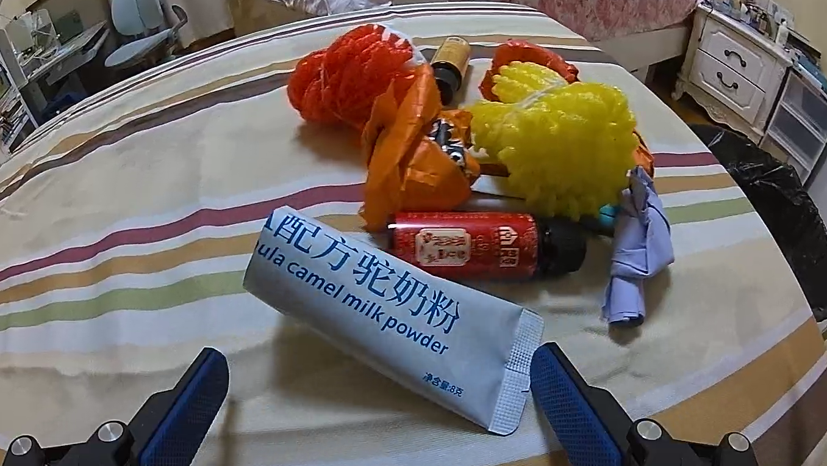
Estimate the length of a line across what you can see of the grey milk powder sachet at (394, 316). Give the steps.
Actual span ≈ 3.1 cm
Edge pixels: (373, 367), (416, 267)
Span in pixels = √((416 - 373)² + (367 - 267)²) = 109 px
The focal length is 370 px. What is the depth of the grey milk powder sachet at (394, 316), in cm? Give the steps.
Depth = focal length · actual span / span in pixels = 370 · 3.1 / 109 = 10.5 cm
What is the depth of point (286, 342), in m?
0.124
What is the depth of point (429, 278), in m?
0.105
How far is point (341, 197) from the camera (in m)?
0.166
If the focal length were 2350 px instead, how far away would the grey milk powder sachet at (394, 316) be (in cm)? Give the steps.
Depth = focal length · actual span / span in pixels = 2350 · 3.1 / 109 = 66.8 cm
